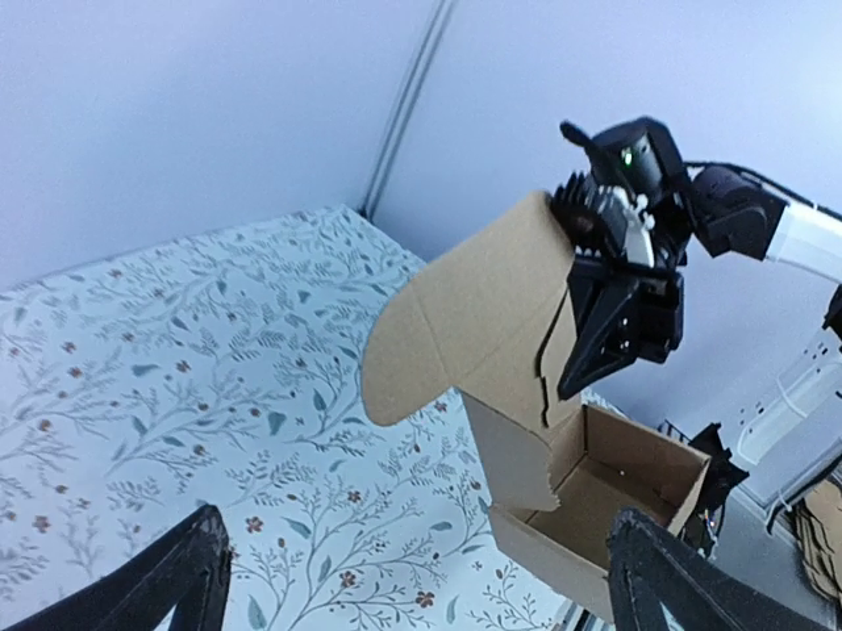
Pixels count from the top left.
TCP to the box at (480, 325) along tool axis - 127 millimetres
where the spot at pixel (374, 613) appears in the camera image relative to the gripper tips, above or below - below
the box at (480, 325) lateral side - right
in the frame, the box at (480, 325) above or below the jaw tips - above
